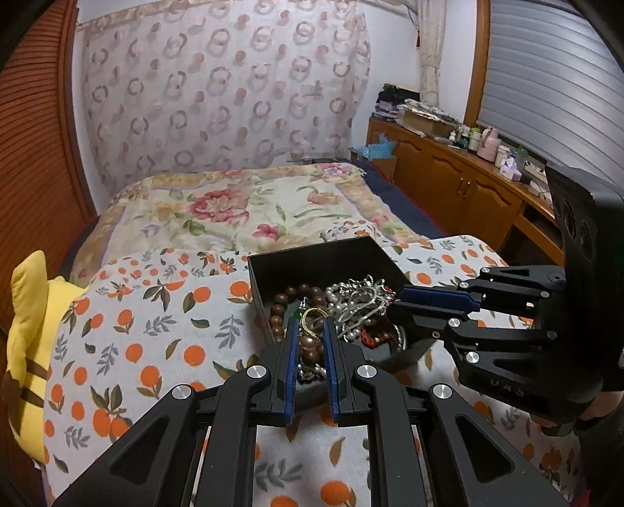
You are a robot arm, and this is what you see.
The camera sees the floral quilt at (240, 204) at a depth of 969 mm.
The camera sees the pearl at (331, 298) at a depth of 240 mm.
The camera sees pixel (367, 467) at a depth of 127 mm.
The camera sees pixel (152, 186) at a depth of 976 mm.
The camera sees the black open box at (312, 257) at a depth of 238 mm.
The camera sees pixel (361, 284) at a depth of 238 mm.
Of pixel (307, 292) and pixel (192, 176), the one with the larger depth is pixel (192, 176).
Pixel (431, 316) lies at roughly 133 mm from the camera.
